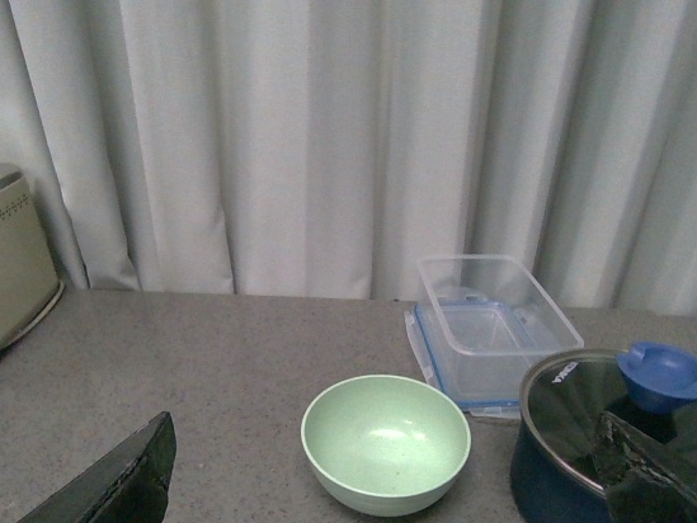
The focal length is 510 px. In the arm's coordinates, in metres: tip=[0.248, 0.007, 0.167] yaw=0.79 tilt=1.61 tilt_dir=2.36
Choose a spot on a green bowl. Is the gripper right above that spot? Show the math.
Green bowl: at (386, 438)
Spot straight below the gripper: below the image
Gap right in the image ~ 0.035 m
Gap up in the image ~ 0.274 m
Image right, in the arm's axes = (cos(yaw), sin(yaw)) = (cos(0.79), sin(0.79)) = (0.704, 0.710)
Image up, in the arm's axes = (-sin(yaw), cos(yaw)) = (-0.710, 0.704)
Move = gap right * image right + gap up * image up = 0.035 * (0.704, 0.710) + 0.274 * (-0.710, 0.704) = (-0.170, 0.218) m
Goal = tip + move = (0.248, 0.007) + (-0.170, 0.218) = (0.078, 0.225) m
Length of the move = sqrt((-0.170)**2 + 0.218**2) = 0.276 m
Lined up (within 0.02 m)? 0.276 >= 0.02, so no
